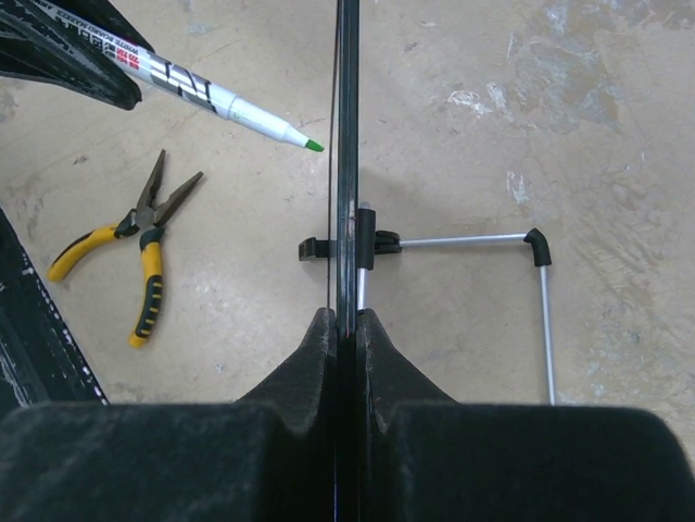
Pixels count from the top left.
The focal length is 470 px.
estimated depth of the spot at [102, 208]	413 mm
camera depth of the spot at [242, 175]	385 mm
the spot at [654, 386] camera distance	293 mm
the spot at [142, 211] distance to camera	390 mm
